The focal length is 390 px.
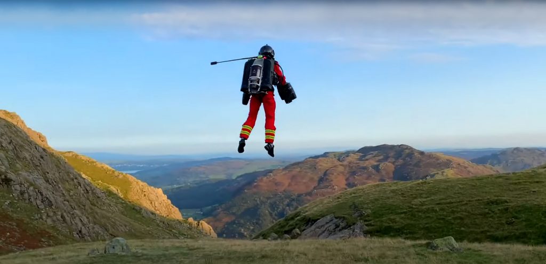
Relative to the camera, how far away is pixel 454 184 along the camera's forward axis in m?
57.7

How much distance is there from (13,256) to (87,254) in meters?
7.86

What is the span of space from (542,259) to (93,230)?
2520 inches

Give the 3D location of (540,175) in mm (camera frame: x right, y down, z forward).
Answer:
(38397, 6228, 56312)

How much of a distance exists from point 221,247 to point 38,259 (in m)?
12.1

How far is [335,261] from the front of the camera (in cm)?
2052

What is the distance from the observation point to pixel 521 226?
39031 mm

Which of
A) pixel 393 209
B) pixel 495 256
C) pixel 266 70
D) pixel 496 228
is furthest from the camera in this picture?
pixel 393 209

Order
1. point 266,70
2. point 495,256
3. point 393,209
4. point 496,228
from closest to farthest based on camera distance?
point 266,70 < point 495,256 < point 496,228 < point 393,209

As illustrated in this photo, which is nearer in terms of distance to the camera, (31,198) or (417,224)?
(417,224)

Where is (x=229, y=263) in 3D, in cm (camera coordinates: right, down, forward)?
(-232, 700, 2102)

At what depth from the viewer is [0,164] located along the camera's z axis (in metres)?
58.1

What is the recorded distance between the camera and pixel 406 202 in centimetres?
5338

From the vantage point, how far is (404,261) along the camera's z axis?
795 inches

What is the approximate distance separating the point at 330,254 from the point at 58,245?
41.4 metres

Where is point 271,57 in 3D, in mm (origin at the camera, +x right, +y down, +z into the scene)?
(-55, -2169, 11539)

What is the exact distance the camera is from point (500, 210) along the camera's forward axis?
43.7 meters

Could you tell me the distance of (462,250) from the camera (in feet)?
77.3

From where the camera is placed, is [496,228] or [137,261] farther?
[496,228]

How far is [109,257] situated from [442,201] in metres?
41.1

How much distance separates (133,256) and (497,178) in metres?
53.3

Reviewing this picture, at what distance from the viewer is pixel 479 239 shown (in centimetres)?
3869
